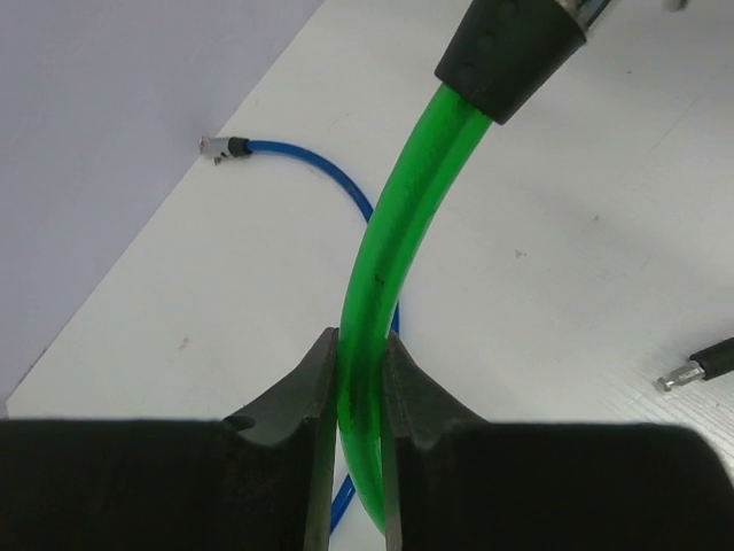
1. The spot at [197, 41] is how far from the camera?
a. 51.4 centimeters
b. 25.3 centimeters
a. 51.4 centimeters
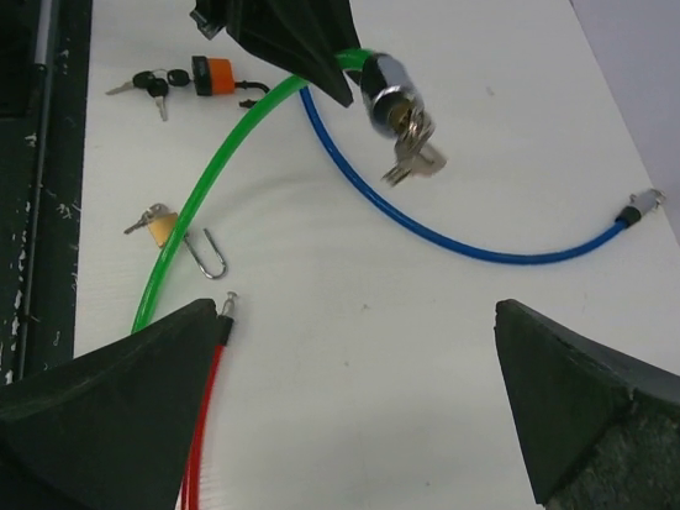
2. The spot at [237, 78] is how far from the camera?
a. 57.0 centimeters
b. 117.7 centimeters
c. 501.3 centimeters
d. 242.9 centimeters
a. 57.0 centimeters
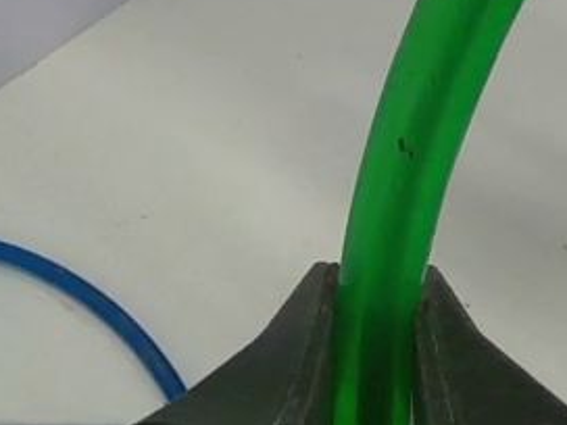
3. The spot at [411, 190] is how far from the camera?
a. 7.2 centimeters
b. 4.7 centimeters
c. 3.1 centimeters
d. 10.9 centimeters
d. 10.9 centimeters
